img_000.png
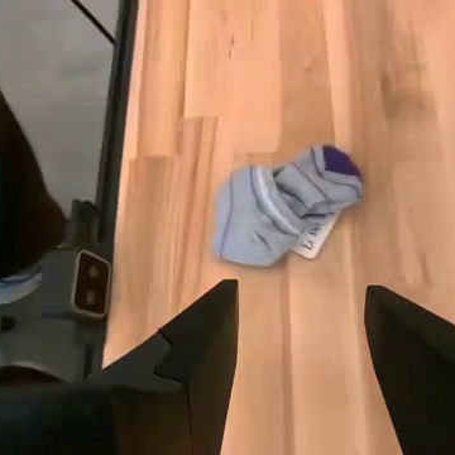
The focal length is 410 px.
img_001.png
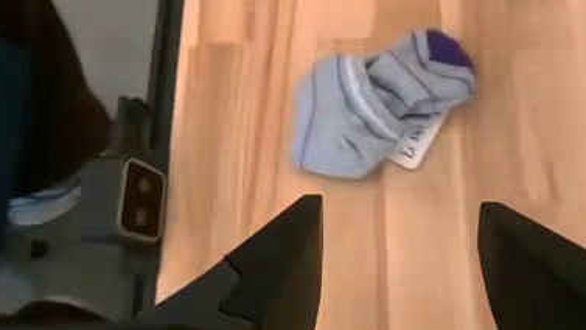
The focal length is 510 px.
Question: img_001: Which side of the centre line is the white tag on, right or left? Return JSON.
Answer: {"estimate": "right"}

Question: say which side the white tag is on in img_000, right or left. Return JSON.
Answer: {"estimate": "right"}

